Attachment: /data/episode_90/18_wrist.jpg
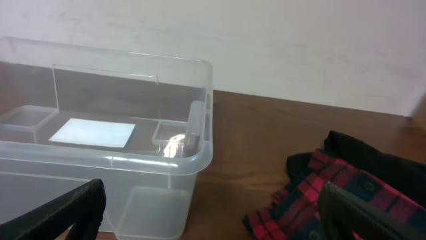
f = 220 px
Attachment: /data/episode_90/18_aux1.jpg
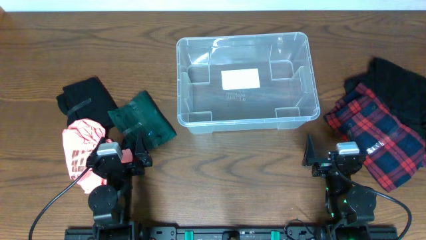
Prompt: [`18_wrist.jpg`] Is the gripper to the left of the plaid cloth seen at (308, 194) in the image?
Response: Yep.

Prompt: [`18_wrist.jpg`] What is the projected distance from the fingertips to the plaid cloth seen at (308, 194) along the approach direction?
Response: 12.4 cm.

